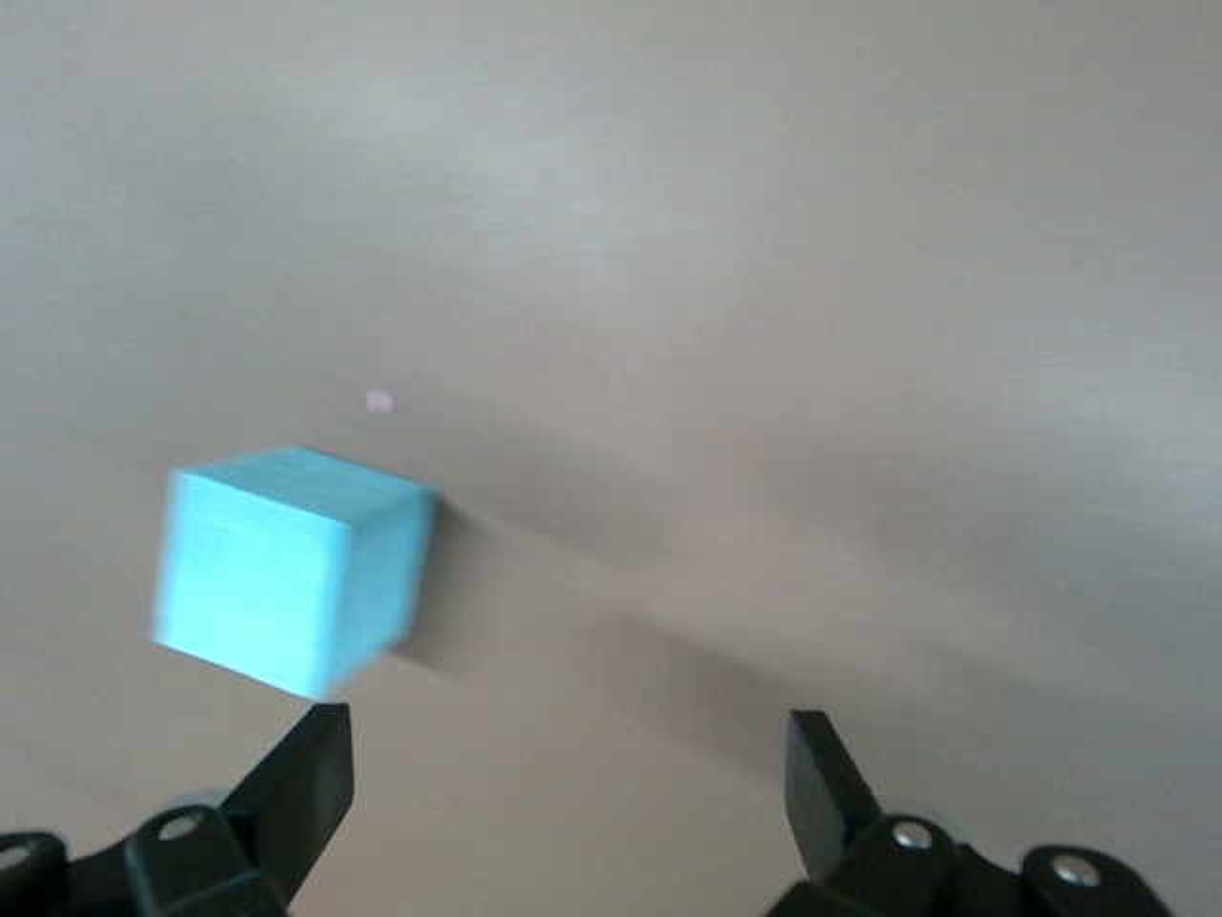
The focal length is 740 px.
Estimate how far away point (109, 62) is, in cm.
27.4
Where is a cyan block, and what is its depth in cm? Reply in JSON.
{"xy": [294, 549], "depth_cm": 22.7}
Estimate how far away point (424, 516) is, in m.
0.280
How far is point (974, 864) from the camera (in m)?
0.106
